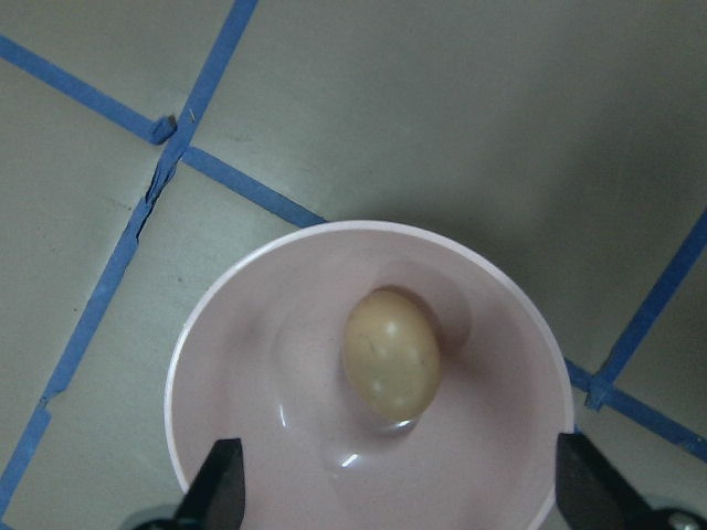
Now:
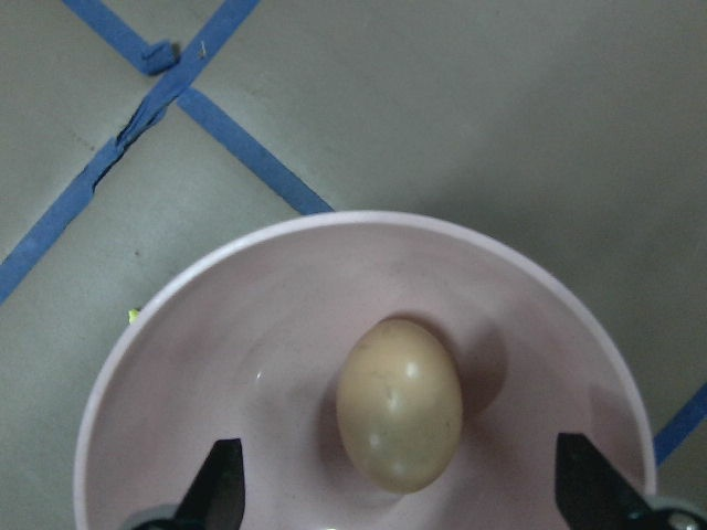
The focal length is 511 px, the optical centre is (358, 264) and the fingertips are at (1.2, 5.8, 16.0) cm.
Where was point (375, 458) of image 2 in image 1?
[381, 398]
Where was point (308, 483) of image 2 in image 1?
[342, 425]
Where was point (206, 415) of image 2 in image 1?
[254, 389]
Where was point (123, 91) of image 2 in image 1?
[141, 160]
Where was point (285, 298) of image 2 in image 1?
[292, 292]
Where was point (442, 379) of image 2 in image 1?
[417, 331]
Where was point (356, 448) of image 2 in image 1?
[364, 393]
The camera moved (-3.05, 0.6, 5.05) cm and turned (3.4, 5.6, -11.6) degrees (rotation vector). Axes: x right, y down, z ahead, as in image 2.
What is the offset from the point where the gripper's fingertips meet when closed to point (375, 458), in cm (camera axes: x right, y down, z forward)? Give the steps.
In image 1: (381, 398)
Lens distortion: small
With the camera's turn undone = (381, 398) rotated by (-3.4, -5.6, 11.6) degrees = (300, 428)
Disparity in x = 300 − 375 = -75 px
Pixels from centre = 300 − 358 = -58 px
Depth = (focal length × move right − pixels from centre × move ahead) / disparity = (511 × (-3.05) − (-58) × 5.05) / (-75) = (-1558.55 − (-292.9)) / (-75) = -1265.65 / (-75) = 16.9 cm
Right of the camera = (x − centre x) × depth / focal length = (375 − 358) × 16.9 / 511 = 0.6 cm
Down from the camera = (y − centre y) × depth / focal length = (458 − 264) × 16.9 / 511 = 6.4 cm
Offset = (right, down, depth) − fingertips = (0.6, 6.4, 16.9) − (1.2, 5.8, 16.0) = (-0.6, 0.6, 0.9) cm
Would the fingertips close on that exact spot? maybe
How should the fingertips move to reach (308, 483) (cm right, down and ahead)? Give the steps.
In image 1: (342, 425)
Lens distortion: small
With the camera's turn undone = (342, 425) rotated by (-3.4, -5.6, 11.6) degrees = (255, 449)
Disparity in x = 255 − 308 = -53 px
Pixels from centre = 255 − 358 = -103 px
Depth = (focal length × move right − pixels from centre × move ahead) / disparity = (511 × (-3.05) − (-103) × 5.05) / (-53) = (-1558.55 − (-520.15)) / (-53) = -1038.4 / (-53) = 19.6 cm
Right of the camera = (x − centre x) × depth / focal length = (308 − 358) × 19.6 / 511 = -1.9 cm
Down from the camera = (y − centre y) × depth / focal length = (483 − 264) × 19.6 / 511 = 8.4 cm
Offset = (right, down, depth) − fingertips = (-1.9, 8.4, 19.6) − (1.2, 5.8, 16.0) = (-3.1, 2.6, 3.6) cm
Would the fingertips close on that exact spot? no
